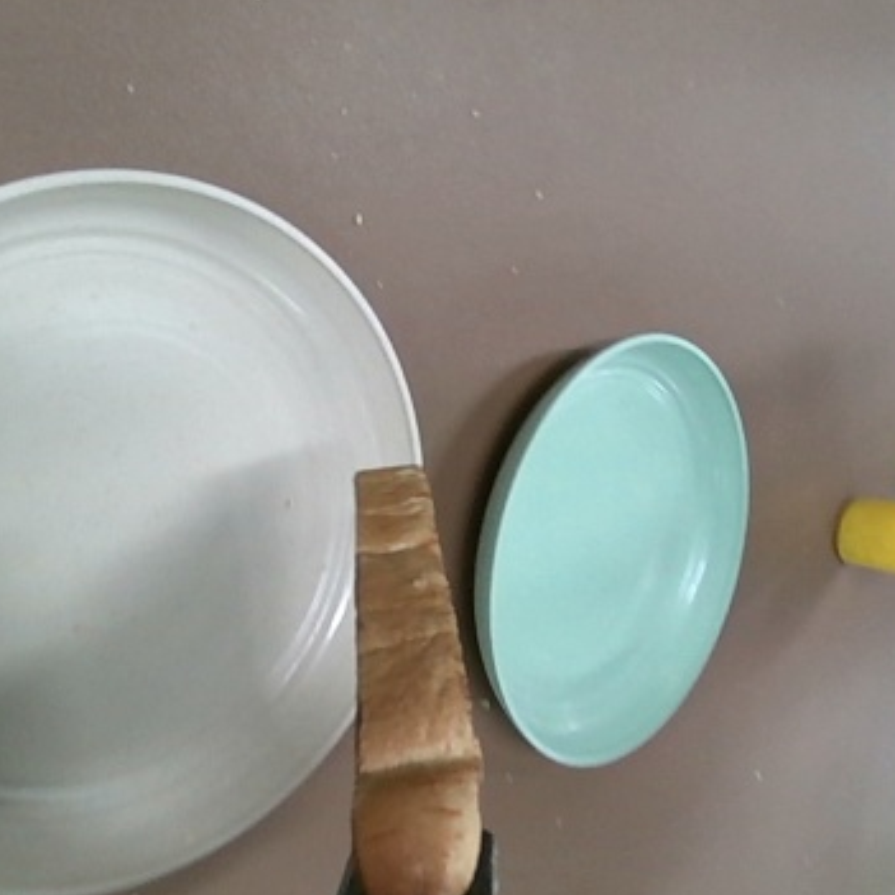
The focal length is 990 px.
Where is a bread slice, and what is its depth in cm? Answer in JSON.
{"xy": [414, 684], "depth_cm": 15.4}
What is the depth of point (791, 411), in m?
0.62
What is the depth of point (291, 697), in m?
0.34
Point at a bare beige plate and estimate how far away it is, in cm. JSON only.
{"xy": [42, 531], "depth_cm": 27.0}
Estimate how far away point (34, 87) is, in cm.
25.4
